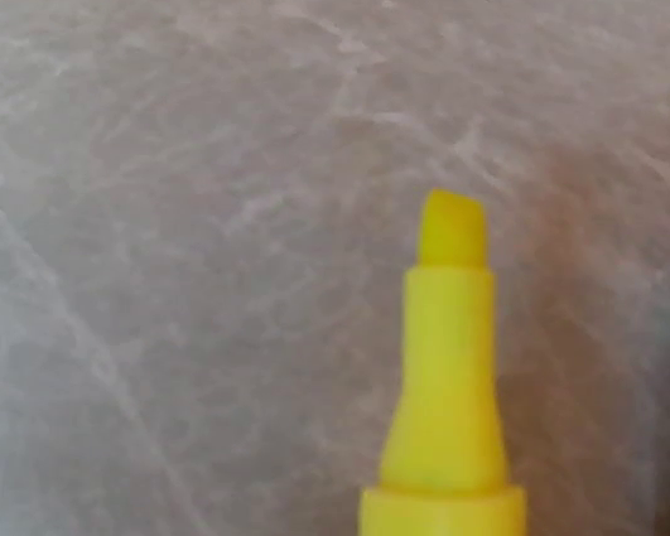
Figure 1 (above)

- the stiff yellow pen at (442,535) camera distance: 6.8 centimetres.
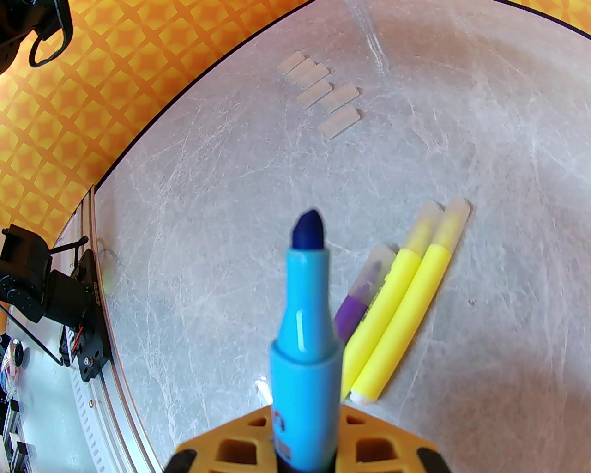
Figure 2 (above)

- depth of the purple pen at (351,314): 17.1 centimetres.
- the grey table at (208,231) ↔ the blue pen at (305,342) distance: 24.0 centimetres.
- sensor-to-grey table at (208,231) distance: 27.1 centimetres.
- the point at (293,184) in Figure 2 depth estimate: 25.0 centimetres.
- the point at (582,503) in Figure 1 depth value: 9.5 centimetres.
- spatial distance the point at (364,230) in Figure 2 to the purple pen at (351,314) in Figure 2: 6.1 centimetres.
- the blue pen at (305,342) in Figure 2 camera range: 4.9 centimetres.
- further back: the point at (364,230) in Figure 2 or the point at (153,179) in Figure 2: The point at (153,179) in Figure 2.
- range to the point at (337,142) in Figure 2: 25.0 centimetres.
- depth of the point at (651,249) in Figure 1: 10.5 centimetres.
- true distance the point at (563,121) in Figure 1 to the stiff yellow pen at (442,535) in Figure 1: 6.4 centimetres.
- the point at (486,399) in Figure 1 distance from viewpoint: 7.5 centimetres.
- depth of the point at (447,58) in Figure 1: 11.5 centimetres.
